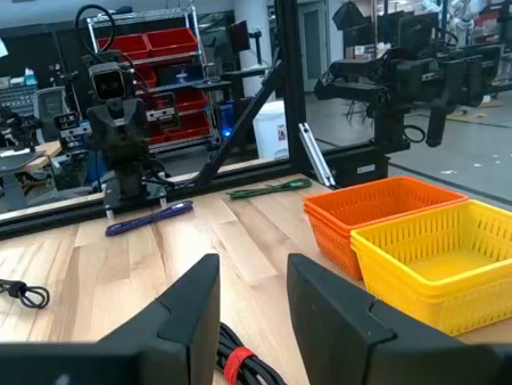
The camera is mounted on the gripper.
**Left/right offset of the orange basket at (345, 210) with respect to the end effector?
A. 15.5 cm to the left
B. 15.5 cm to the right**
B.

**What's the depth of the orange basket at (345, 210) in this frame?
A. 23.7 cm
B. 50.0 cm**
B.

**Is the gripper going to be short of the yellow basket at (463, 262) even after moving 37 cm in the direction it points?
A. Yes
B. No**
B.

**The gripper needs to line up with the yellow basket at (463, 262); what side-to-side move does that take?
A. 25.2 cm to the right
B. 25.2 cm to the left**
A.

**What's the range from the camera to the red strap at (240, 353)?
A. 61.1 cm
B. 14.7 cm
C. 29.9 cm**
C.

